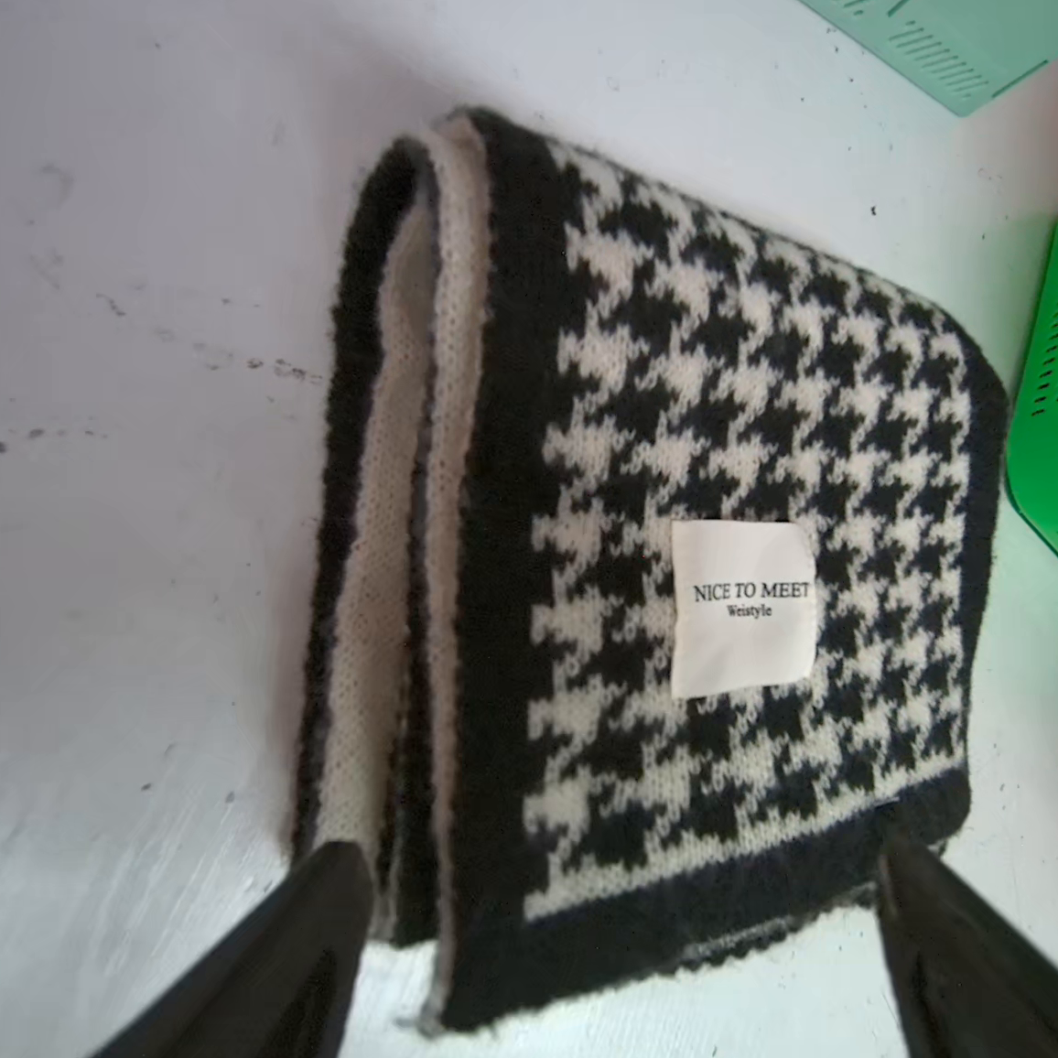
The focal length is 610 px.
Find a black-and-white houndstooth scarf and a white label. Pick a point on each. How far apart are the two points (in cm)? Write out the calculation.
Black-and-white houndstooth scarf: pixel (607, 363), depth ≈ 14.5 cm
White label: pixel (740, 566), depth ≈ 17.3 cm
Difference in the image plane ≈ 5.9 cm
Depth difference = 17.3 − 14.5 = 2.8 cm
Distance = √(difference in the image plane² + depth difference²) = √(5.9² + 2.8²) = 6.5 cm
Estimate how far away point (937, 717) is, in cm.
23.1
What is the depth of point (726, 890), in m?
0.169
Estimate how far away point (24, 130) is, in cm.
12.6
